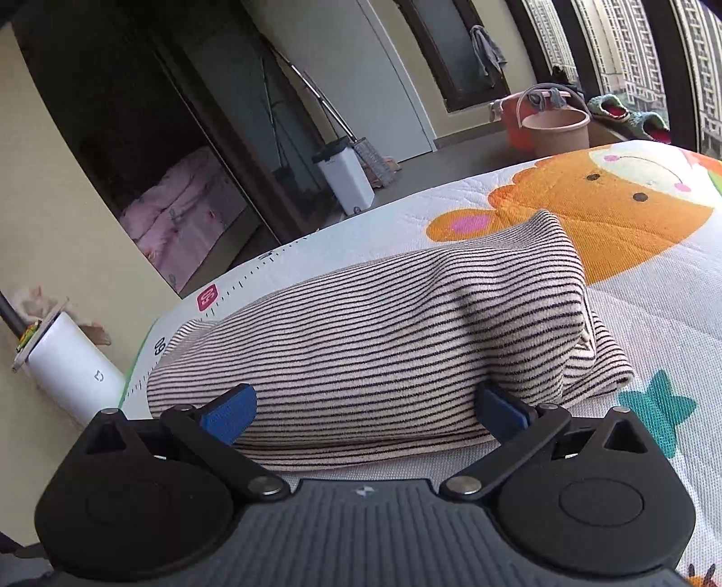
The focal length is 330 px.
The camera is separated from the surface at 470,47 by 150.8 centimeters.
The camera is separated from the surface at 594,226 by 21.0 centimeters.
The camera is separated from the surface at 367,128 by 196.6 centimeters.
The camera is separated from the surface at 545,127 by 109.2 centimeters.
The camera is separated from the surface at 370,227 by 31.6 centimeters.
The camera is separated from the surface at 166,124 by 141.4 centimeters.
